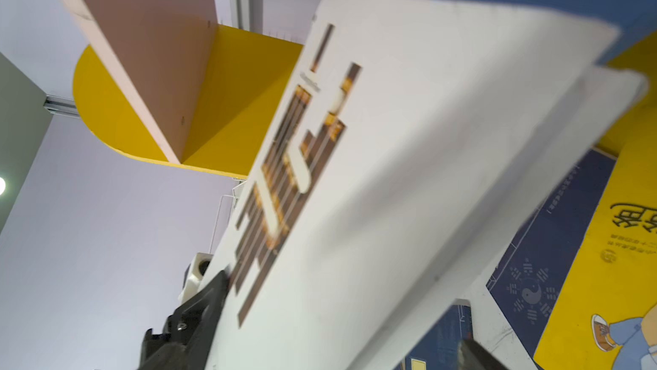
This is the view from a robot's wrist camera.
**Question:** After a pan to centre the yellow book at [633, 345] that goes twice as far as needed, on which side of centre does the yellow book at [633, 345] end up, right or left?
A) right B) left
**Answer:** B

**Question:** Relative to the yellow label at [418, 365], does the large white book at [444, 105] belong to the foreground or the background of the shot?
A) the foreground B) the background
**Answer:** A

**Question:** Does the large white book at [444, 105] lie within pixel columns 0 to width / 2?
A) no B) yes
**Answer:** A

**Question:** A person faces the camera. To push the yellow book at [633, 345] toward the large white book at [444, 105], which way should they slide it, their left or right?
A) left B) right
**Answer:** B

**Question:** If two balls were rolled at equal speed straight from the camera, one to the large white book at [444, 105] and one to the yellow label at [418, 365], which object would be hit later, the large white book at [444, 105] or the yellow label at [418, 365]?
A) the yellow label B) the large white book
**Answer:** A

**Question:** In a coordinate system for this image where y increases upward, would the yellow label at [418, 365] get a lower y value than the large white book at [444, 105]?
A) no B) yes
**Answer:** B

